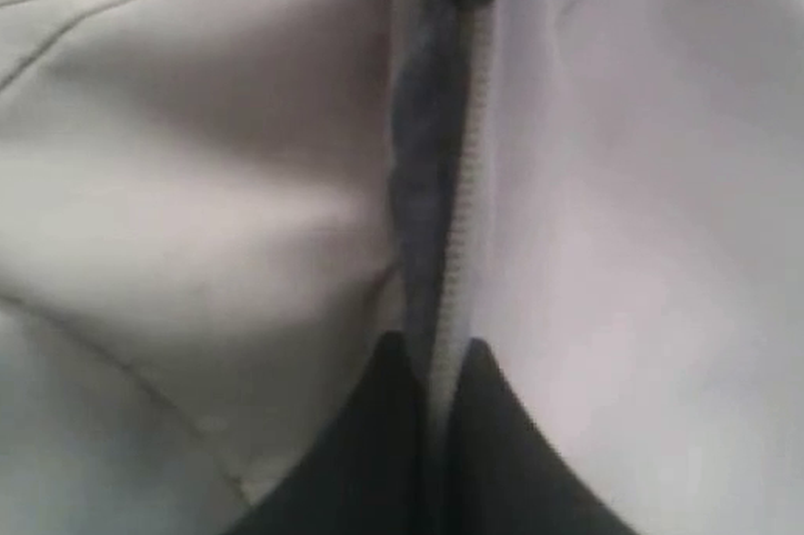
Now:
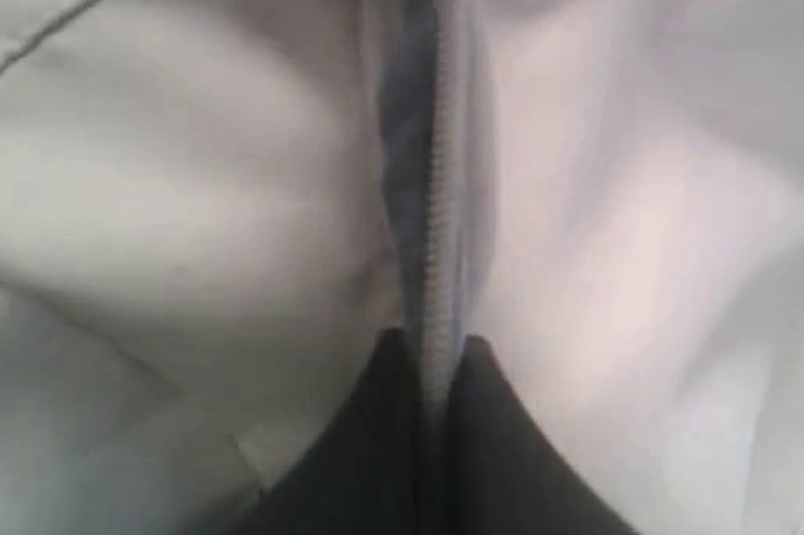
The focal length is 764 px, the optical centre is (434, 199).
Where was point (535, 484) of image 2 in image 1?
on the gripper
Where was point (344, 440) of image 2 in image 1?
on the gripper
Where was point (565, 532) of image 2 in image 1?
on the gripper
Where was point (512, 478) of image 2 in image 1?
on the gripper
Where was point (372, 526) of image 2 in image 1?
on the gripper
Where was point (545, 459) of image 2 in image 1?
on the gripper
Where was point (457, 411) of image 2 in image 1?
on the gripper
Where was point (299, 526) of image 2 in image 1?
on the gripper
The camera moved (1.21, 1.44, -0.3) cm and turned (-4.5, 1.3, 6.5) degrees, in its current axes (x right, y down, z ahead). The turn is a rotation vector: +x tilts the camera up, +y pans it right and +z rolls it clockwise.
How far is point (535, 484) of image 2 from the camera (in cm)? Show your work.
Match in image 1: it moves with the camera, so can't triangulate
Estimated depth ~ 7.9 cm
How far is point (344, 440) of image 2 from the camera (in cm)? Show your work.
Match in image 1: it moves with the camera, so can't triangulate
Estimated depth ~ 8.6 cm
